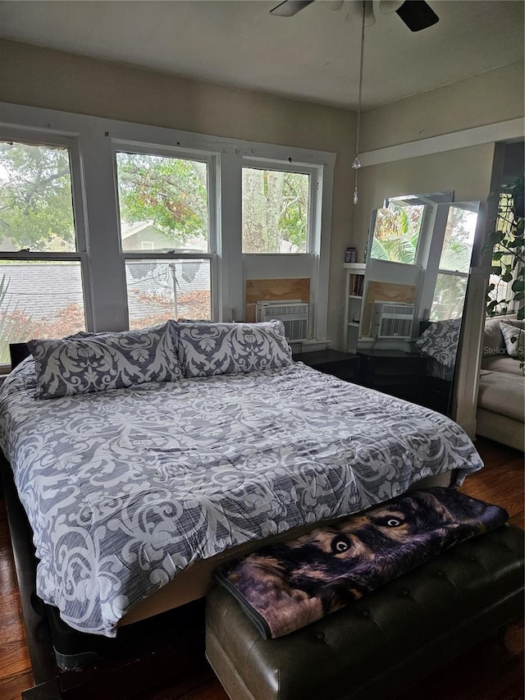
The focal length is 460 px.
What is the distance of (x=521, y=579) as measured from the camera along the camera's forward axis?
1.59 metres

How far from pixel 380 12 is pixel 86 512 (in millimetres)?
2230

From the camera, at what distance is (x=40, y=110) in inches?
107

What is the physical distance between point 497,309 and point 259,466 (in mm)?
3245

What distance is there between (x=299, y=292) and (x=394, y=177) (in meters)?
1.19

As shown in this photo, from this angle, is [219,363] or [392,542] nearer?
[392,542]

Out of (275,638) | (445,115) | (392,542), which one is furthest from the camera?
(445,115)

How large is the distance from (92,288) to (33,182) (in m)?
0.72

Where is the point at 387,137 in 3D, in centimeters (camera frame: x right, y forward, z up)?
(100, 369, 170)

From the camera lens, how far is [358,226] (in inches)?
160

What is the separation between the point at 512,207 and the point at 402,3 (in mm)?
1765

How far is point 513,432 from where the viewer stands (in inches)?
127

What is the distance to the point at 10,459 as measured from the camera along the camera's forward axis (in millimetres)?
2096

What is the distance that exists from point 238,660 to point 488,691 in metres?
0.88

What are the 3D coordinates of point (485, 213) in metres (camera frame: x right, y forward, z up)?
(1.48, 3.05, 0.90)

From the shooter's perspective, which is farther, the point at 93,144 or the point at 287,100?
the point at 287,100

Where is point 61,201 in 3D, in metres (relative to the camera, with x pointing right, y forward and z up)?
(-1.28, 2.93, 0.95)

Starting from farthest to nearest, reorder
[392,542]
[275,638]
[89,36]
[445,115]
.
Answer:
1. [445,115]
2. [89,36]
3. [392,542]
4. [275,638]

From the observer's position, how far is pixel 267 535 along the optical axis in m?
1.55

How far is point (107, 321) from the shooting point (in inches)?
124

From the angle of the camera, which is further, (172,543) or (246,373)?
(246,373)

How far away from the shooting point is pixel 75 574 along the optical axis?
133 centimetres

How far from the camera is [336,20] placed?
2.28 meters
